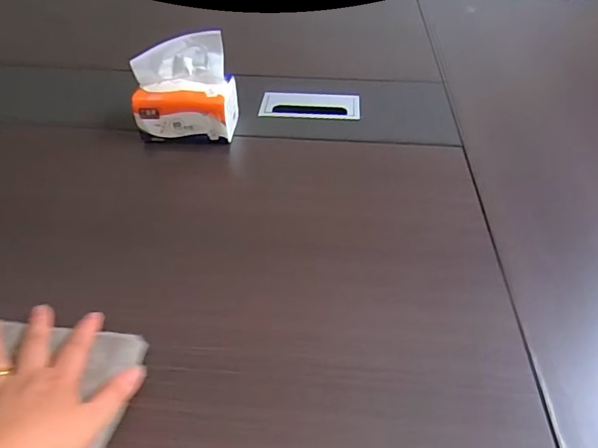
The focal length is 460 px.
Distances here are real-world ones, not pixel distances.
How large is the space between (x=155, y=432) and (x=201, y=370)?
6.2 cm

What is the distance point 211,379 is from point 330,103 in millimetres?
493

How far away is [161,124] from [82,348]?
348mm

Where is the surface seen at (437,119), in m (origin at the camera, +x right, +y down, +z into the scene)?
(0.213, -0.161, 0.709)

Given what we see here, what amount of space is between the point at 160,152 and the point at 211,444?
0.440m

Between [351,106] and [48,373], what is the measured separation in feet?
1.805

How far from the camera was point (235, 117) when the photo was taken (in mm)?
684

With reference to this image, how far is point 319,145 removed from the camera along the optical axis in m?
0.714

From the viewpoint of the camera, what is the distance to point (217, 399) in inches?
15.16

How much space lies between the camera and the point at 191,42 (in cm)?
61.6

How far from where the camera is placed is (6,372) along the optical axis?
36.7 centimetres

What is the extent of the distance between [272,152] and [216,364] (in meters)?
0.373

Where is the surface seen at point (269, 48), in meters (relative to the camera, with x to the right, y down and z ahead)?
(-0.076, -0.446, 1.170)

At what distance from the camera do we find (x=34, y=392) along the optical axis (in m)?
0.341

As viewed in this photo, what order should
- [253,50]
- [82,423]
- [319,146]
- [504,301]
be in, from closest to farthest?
[82,423] < [504,301] < [319,146] < [253,50]

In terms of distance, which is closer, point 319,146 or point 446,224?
point 446,224

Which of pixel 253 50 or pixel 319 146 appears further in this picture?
pixel 253 50

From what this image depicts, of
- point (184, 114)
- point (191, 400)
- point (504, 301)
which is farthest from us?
point (184, 114)

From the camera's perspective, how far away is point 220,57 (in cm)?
62.8

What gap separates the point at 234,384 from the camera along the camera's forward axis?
397mm

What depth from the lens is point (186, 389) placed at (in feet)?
1.274

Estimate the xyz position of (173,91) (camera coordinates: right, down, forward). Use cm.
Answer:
(-16.7, -17.7, 61.5)

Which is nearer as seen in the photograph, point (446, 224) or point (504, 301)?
point (504, 301)
